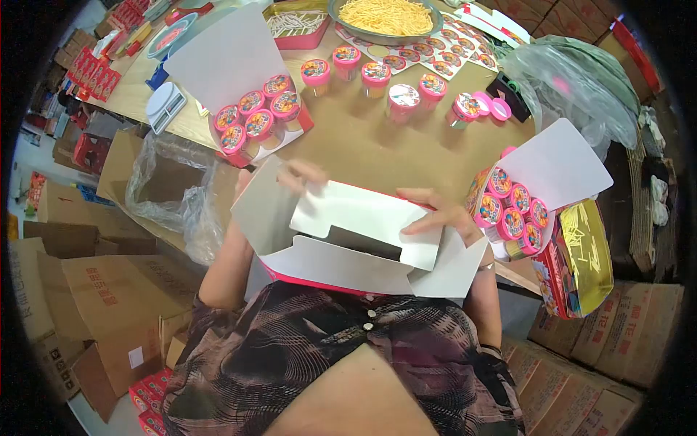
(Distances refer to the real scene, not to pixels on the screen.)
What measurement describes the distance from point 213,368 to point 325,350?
0.372 feet

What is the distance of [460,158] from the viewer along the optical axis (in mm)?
456

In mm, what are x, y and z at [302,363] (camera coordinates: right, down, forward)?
(-42, 119, 161)

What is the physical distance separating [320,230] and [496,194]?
0.339 m

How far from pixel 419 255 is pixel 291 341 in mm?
188

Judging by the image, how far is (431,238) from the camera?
0.930ft

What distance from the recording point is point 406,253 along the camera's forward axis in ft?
0.933

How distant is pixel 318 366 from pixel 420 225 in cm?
19.9

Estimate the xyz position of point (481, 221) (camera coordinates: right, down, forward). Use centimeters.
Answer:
(23.4, -0.3, 35.7)

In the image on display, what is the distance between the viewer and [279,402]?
0.408 ft

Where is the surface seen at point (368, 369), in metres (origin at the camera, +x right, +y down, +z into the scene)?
(0.015, 0.132, 0.172)

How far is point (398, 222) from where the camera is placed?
0.942 feet

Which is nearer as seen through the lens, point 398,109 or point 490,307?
point 490,307

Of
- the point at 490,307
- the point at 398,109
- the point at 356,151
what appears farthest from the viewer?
the point at 356,151

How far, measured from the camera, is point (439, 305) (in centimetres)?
22.3

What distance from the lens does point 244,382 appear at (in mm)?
136

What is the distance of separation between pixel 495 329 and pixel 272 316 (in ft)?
1.115

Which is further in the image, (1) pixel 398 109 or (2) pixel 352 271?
(1) pixel 398 109

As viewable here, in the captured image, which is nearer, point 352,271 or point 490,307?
point 352,271

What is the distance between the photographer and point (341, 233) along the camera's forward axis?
0.884ft

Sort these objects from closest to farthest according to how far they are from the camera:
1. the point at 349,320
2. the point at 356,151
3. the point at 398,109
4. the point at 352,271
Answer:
the point at 349,320, the point at 352,271, the point at 398,109, the point at 356,151

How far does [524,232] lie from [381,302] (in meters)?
0.340

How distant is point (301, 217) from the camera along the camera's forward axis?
0.868 ft
